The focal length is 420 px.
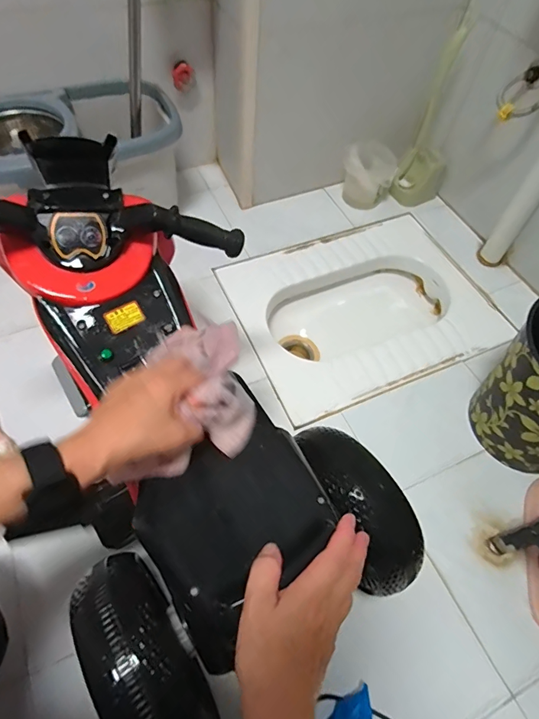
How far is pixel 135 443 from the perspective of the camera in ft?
1.12

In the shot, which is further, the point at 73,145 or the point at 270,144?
the point at 270,144

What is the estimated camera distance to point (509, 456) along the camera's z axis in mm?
737

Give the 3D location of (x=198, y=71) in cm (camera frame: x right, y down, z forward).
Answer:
(-17.2, -69.5, 99.6)

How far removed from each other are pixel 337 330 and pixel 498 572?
0.60 metres

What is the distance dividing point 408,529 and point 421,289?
723mm

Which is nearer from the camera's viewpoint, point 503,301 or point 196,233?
point 196,233

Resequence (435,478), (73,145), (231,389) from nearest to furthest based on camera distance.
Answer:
1. (231,389)
2. (73,145)
3. (435,478)

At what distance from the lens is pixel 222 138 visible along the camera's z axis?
106.2cm

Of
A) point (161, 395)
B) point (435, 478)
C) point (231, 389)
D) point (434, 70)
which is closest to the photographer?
point (161, 395)

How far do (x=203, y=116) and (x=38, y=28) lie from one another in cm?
39.0

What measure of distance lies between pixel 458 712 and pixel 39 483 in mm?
594

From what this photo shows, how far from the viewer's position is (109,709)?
1.309ft

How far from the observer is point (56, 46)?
0.96 meters

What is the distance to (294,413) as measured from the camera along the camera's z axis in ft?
2.61

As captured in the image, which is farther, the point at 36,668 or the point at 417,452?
the point at 417,452

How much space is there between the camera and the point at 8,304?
2.825 ft

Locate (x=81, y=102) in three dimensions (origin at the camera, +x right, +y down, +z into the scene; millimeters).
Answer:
(-405, -552, 883)

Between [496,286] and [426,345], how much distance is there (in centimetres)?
26.1

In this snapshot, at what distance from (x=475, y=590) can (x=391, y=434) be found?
10.67 inches

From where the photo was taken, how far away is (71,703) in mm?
545

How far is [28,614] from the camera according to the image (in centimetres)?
61.4

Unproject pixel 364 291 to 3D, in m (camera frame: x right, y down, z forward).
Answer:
(0.244, -0.175, 1.077)
